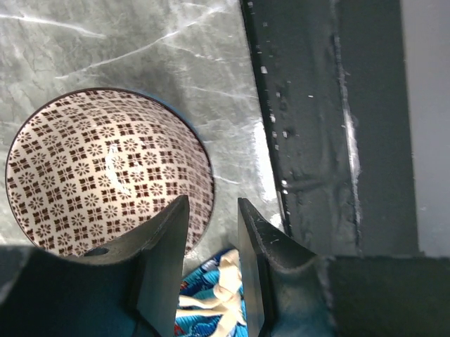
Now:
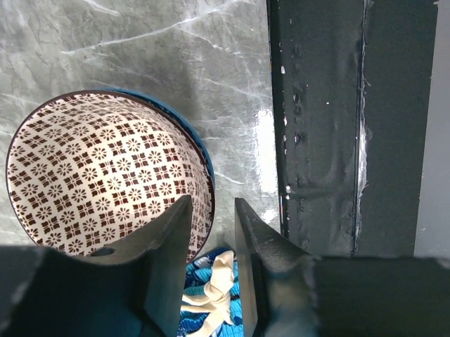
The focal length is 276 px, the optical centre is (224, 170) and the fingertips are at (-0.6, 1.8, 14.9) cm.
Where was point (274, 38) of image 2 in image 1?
[252, 42]
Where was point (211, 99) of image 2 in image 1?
[199, 105]
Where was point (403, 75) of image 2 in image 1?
[379, 61]
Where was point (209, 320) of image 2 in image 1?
[223, 323]
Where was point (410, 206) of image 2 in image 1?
[406, 187]
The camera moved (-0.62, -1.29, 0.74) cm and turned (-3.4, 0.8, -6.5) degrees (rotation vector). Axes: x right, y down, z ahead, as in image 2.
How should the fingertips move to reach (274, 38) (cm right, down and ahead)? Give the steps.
In image 1: (252, 42)
Lens distortion: small
Corrected for the turn = (252, 42) rotated by (3.4, -0.8, 6.5) degrees = (265, 26)
Parallax in y = 26 − 38 = -12 px
Pixels from centre = 26 − 170 = -144 px
Depth = (focal length × move down − pixels from centre × move ahead) ÷ parallax = (276 × (-1.29) − (-144) × 0.74) ÷ (-12) = (-356.04 − (-106.56)) ÷ (-12) = -249.48 ÷ (-12) = 20.8 cm
Right of the camera = (x − centre x) × depth ÷ focal length = (274 − 224) × 20.8 ÷ 276 = 3.8 cm
Down from the camera = (y − centre y) × depth ÷ focal length = (38 − 170) × 20.8 ÷ 276 = -9.9 cm
Offset = (right, down, depth) − fingertips = (3.8, -9.9, 20.8) − (-0.6, 1.8, 14.9) = (4.4, -11.7, 5.9) cm
Is that point where the fingertips would close? no
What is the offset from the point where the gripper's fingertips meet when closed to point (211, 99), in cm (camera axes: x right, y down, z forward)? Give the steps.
In image 1: (199, 105)
Lens distortion: small
Corrected for the turn = (199, 105) rotated by (3.4, -0.8, 6.5) degrees = (203, 85)
Parallax in y = 85 − 99 = -14 px
Pixels from centre = 85 − 170 = -85 px
Depth = (focal length × move down − pixels from centre × move ahead) ÷ parallax = (276 × (-1.29) − (-85) × 0.74) ÷ (-14) = (-356.04 − (-62.9)) ÷ (-14) = -293.14 ÷ (-14) = 20.9 cm
Right of the camera = (x − centre x) × depth ÷ focal length = (211 − 224) × 20.9 ÷ 276 = -1.0 cm
Down from the camera = (y − centre y) × depth ÷ focal length = (99 − 170) × 20.9 ÷ 276 = -5.4 cm
Offset = (right, down, depth) − fingertips = (-1.0, -5.4, 20.9) − (-0.6, 1.8, 14.9) = (-0.4, -7.2, 6.0) cm
Is that point where the fingertips would close? no
